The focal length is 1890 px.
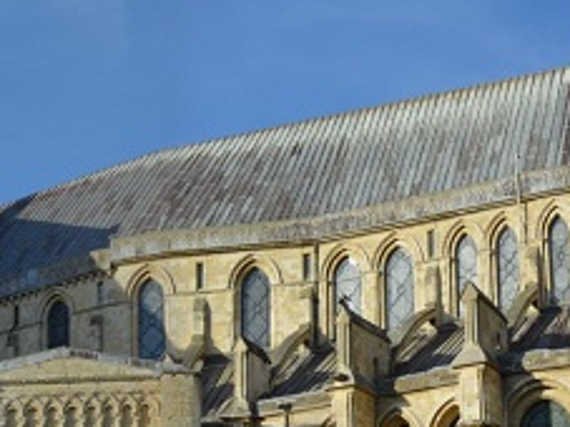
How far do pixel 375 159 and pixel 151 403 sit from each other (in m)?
12.3

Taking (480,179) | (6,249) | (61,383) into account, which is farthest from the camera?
(6,249)

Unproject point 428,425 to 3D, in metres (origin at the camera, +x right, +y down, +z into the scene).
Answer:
(2.96, 4.40, 39.33)

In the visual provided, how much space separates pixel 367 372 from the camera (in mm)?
40012

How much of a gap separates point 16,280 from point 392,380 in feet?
49.5

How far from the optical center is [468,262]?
4502cm

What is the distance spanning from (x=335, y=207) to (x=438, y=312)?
18.0 feet

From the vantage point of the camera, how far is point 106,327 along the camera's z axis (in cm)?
4923

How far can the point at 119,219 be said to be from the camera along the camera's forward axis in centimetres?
5184

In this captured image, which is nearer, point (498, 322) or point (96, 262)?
point (498, 322)

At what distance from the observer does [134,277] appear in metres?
49.1

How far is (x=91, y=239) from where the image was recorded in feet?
169

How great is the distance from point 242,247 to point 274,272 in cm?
110

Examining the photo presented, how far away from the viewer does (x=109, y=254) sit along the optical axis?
162 feet

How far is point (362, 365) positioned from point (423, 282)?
18.8 ft

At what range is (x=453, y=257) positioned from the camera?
4513 centimetres

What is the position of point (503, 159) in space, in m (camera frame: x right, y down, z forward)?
(5.23, -1.29, 46.02)

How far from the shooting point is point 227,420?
41806 mm

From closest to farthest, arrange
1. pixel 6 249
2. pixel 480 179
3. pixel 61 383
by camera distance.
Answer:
pixel 61 383 < pixel 480 179 < pixel 6 249

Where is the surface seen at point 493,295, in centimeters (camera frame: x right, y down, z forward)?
(482, 190, 4425)

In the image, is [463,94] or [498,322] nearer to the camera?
[498,322]

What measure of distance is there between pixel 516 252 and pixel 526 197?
1326mm
